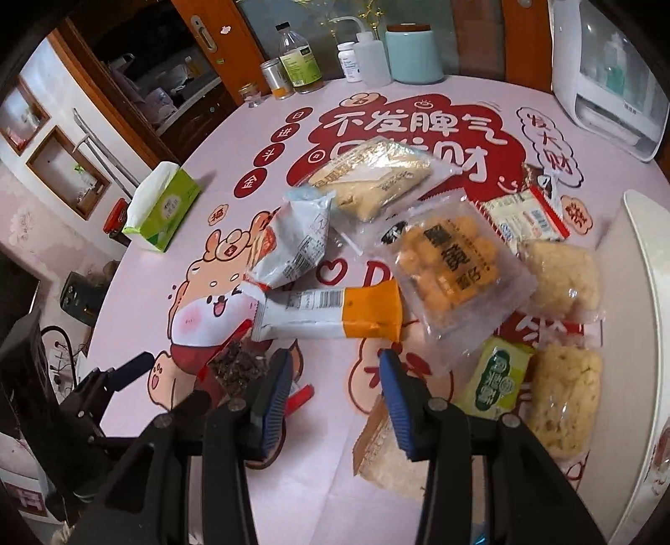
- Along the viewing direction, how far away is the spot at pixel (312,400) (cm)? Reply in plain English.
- The photo places the spot at pixel (312,400) at a depth of 19.2cm.
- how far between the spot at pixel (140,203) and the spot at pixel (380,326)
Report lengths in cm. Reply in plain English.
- Taking depth into account, the spot at pixel (140,203) and the spot at pixel (380,326) are 38.2cm apart.
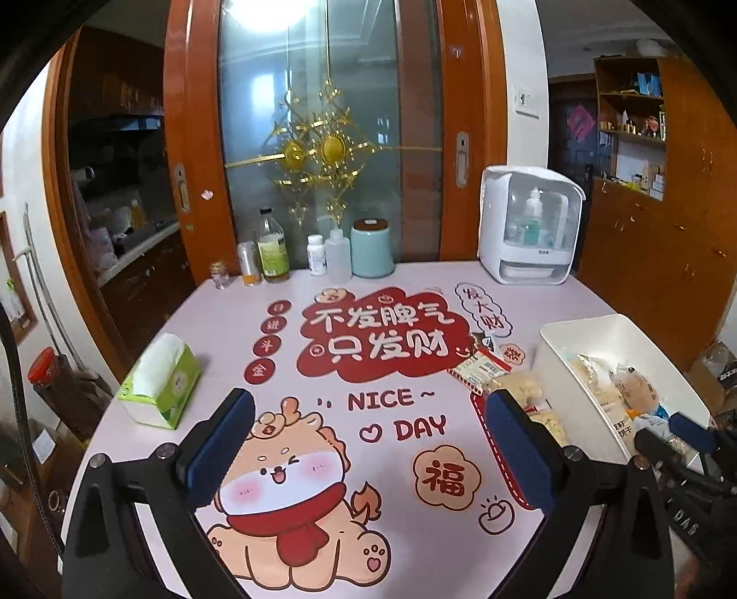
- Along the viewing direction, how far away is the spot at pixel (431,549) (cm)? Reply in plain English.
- The photo places the spot at pixel (431,549) at a depth of 20.8cm.
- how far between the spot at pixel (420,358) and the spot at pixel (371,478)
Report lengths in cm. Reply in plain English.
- Taking depth into account, the spot at pixel (420,358) and the spot at pixel (371,478) are 22.6cm apart.
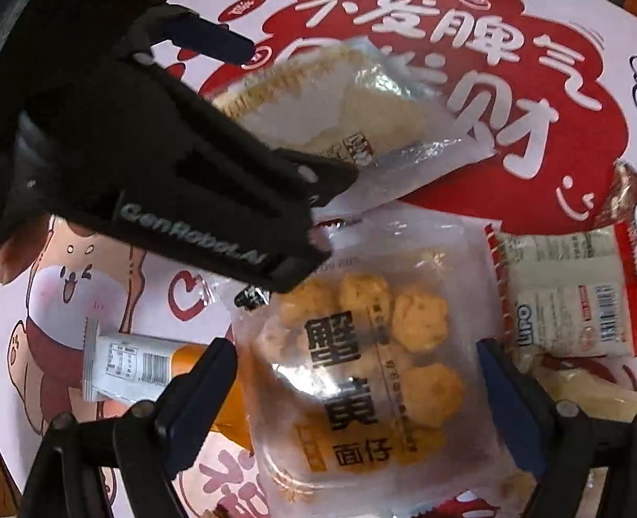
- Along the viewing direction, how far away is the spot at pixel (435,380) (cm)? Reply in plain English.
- The photo places the spot at pixel (435,380) at a depth of 9.1cm.
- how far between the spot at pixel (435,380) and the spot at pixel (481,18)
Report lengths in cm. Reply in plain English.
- Taking depth into account, the spot at pixel (435,380) and the spot at pixel (481,18) are 28.7cm apart.
